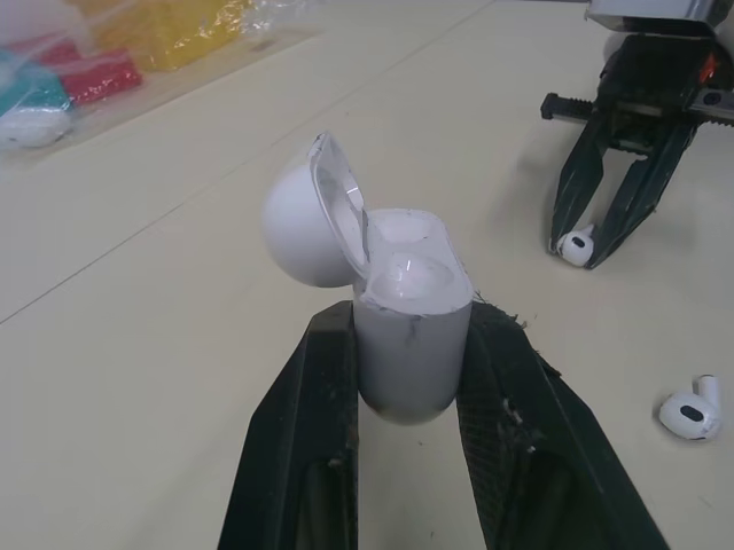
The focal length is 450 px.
From the viewpoint of this photo, pixel (71,298) is 24.0 cm away.
As for pixel (555,237) and pixel (700,24), the farther away is pixel (555,237).
Comparing pixel (654,21) and pixel (83,287), the more distant object is pixel (83,287).
